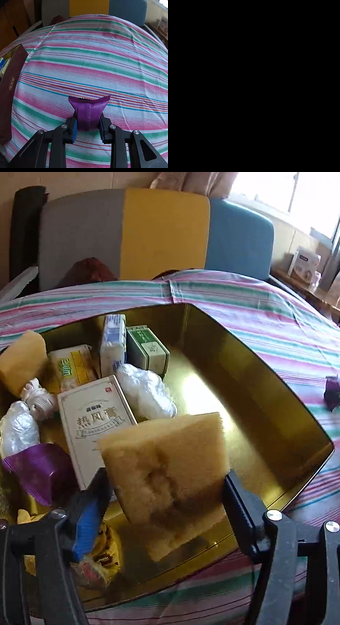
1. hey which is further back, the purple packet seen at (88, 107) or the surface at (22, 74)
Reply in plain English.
Comparing the surface at (22, 74) and the purple packet seen at (88, 107), the more distant object is the surface at (22, 74).
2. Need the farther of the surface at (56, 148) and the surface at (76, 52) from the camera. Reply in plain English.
Depth comparison of the surface at (56, 148) and the surface at (76, 52): the farther is the surface at (76, 52).
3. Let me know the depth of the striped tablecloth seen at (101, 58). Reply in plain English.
The camera is separated from the striped tablecloth seen at (101, 58) by 0.185 m.
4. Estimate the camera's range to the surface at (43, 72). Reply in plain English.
In this image, the depth of the surface at (43, 72) is roughly 0.171 m.
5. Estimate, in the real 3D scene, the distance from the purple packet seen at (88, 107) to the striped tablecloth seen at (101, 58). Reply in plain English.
Taking depth into account, the purple packet seen at (88, 107) and the striped tablecloth seen at (101, 58) are 0.136 m apart.
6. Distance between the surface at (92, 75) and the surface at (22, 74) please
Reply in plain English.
The direct distance between the surface at (92, 75) and the surface at (22, 74) works out to 0.193 m.
